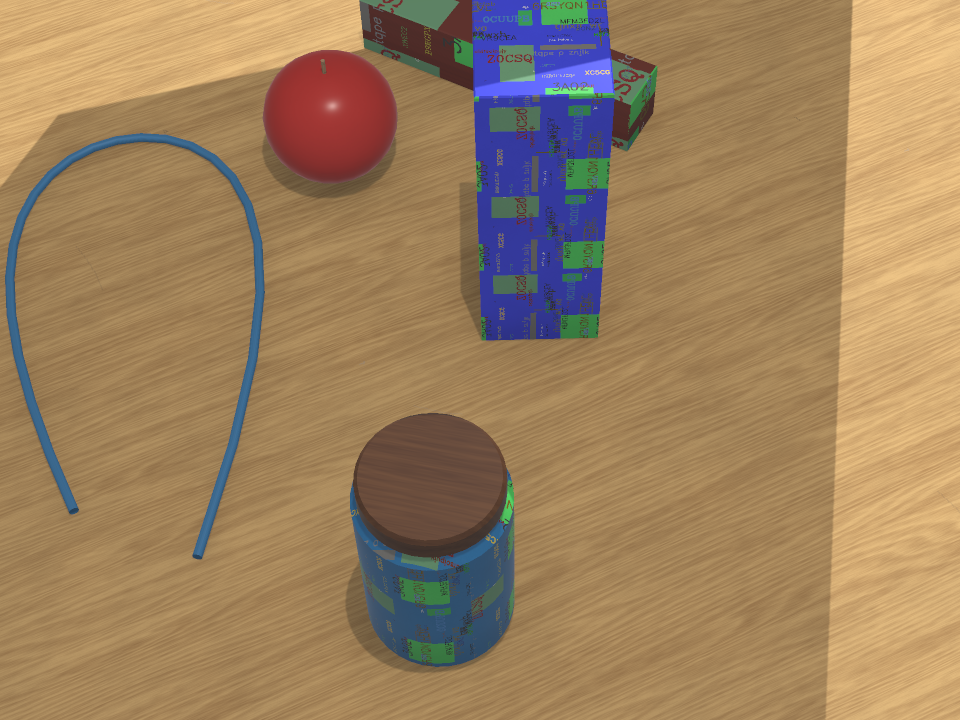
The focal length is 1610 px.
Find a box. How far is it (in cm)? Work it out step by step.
Position in the image: (541, 164)
Edge pixels: (476, 170), (609, 167)
Size in the image = √((609 − 476)² + (170 − 167)²) = 133 px
True size ≈ 6.9 cm
Distance = focal length × true size / size in the image = 1610 × 6.9 / 133 = 83.5 cm
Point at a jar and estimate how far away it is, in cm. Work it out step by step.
Position in the image: (435, 538)
Edge pixels: (356, 541), (513, 538)
Size in the image = √((513 − 356)² + (541 − 538)²) = 157 px
True size ≈ 7.5 cm
Distance = focal length × true size / size in the image = 1610 × 7.5 / 157 = 76.9 cm
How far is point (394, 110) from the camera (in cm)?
100.4
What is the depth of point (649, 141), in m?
1.048
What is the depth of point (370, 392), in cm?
94.0
